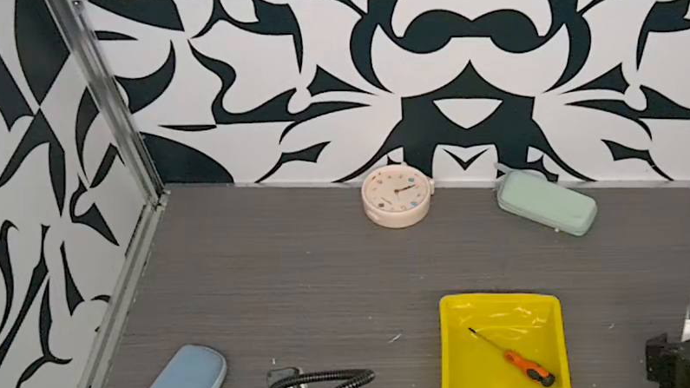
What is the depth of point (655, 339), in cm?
90.2
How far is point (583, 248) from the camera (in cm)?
115.1
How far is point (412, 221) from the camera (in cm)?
117.6
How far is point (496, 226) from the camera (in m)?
1.19
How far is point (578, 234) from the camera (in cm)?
115.7
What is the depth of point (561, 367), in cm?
91.7
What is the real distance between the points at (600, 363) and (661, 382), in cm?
12.8
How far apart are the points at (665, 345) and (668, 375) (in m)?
0.04
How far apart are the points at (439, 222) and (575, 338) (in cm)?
36.0
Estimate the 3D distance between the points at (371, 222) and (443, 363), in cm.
35.6
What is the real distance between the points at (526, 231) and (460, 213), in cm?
12.4
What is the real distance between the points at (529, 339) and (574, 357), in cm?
11.9
